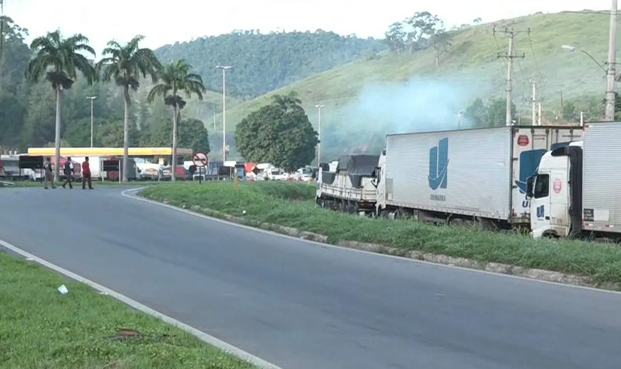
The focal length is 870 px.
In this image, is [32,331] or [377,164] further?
[377,164]

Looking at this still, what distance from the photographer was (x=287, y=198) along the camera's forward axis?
45338 mm

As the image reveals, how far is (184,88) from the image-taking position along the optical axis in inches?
2823

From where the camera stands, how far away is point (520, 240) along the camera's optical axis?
17.6m

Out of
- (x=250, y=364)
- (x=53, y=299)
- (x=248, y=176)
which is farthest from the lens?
(x=248, y=176)

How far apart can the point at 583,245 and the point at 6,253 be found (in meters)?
10.9

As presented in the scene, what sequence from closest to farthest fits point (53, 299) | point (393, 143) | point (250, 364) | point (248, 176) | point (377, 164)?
point (250, 364) < point (53, 299) < point (393, 143) < point (377, 164) < point (248, 176)

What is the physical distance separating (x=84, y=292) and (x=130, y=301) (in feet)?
2.07

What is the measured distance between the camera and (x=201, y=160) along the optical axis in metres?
42.5

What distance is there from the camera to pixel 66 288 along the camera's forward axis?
11.8 metres

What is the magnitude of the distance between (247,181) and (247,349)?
4984 centimetres

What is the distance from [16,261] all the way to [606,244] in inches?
430

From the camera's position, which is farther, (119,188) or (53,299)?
(119,188)

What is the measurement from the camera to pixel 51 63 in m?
59.2

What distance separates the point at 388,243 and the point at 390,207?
39.4 feet

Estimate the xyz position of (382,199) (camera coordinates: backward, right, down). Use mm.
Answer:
(-32441, 2671, 557)

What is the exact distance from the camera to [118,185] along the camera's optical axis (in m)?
52.4

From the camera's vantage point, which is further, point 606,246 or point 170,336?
point 606,246

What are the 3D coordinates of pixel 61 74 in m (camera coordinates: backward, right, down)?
(-59.61, -17.02, -7.53)

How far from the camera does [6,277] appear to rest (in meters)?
12.4

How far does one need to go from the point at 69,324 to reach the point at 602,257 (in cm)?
944

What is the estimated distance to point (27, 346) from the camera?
305 inches

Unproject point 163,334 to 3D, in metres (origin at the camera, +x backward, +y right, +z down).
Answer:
(-8.80, -1.48, 1.51)
